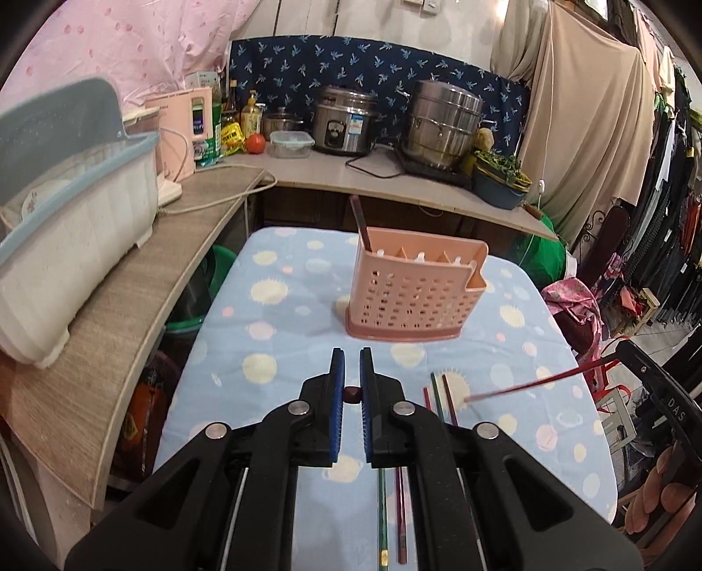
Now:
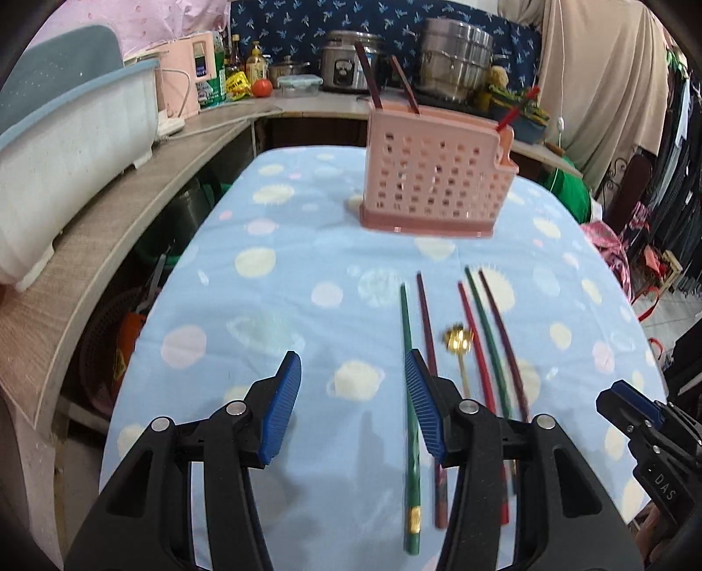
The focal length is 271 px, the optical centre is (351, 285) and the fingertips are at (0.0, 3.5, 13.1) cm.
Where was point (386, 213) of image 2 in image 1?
[369, 327]
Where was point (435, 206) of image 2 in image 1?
[411, 321]
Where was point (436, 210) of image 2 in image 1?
[411, 324]
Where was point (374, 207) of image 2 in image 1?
[359, 322]
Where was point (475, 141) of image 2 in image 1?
[450, 274]
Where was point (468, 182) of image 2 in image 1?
[441, 304]
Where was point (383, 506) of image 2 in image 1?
[362, 549]
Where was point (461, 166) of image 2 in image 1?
[435, 293]
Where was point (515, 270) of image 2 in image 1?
[474, 371]
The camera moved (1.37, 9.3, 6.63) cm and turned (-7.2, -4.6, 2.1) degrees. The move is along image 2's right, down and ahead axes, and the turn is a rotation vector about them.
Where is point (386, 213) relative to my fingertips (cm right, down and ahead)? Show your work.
Match in image 1: (369, 327)
Lens distortion: small
With the camera's turn undone = (369, 327) rotated by (7.2, 4.6, -2.1) degrees = (392, 292)
Shift in y = 292 − 213 = 79 px
Pixels from centre = 292 − 285 = 7 px
Depth = (focal length × move down − pixels from centre × move ahead) / shift = (271 × 9.3 − 7 × 6.63) / 79 = (2520.3 − 46.41) / 79 = 2473.89 / 79 = 31.3 cm
Right of the camera ≈ 4.1 cm
Down from the camera ≈ -8.5 cm
Offset = (right, down, depth) − fingertips = (4.1, -8.5, 31.3) − (0.0, 3.5, 13.1) = (4.1, -12.0, 18.2) cm
Would closing now pinch that exact spot? no
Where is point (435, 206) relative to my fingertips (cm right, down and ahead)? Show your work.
Match in image 1: (411, 321)
Lens distortion: too large to triangulate
Depth by eye ≈ 29.4 cm
Right of the camera ≈ 9.7 cm
Down from the camera ≈ -9.1 cm
Offset = (right, down, depth) − fingertips = (9.7, -9.1, 29.4) − (0.0, 3.5, 13.1) = (9.7, -12.6, 16.3) cm
Would closing now pinch that exact spot? no
